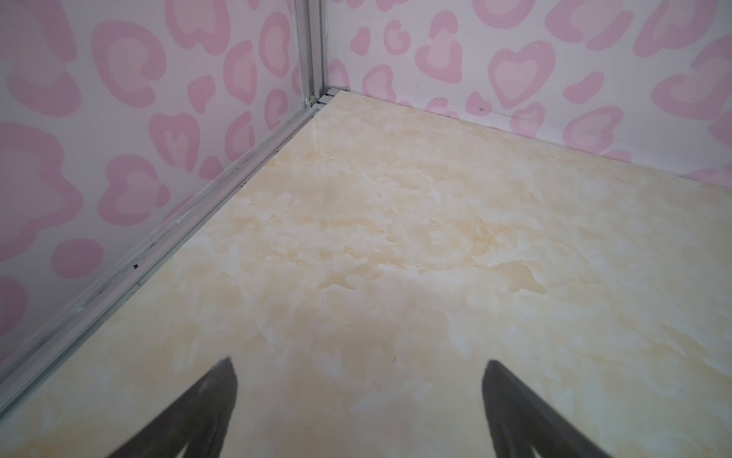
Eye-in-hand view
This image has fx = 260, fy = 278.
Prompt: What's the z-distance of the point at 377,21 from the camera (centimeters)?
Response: 35.7 centimeters.

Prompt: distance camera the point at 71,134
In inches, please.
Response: 7.6 inches.

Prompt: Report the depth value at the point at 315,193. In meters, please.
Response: 0.260 meters.

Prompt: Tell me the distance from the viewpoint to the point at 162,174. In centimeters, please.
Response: 26.6 centimeters.

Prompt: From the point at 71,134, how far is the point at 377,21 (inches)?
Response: 14.1 inches.

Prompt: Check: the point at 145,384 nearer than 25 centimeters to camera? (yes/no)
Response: Yes.

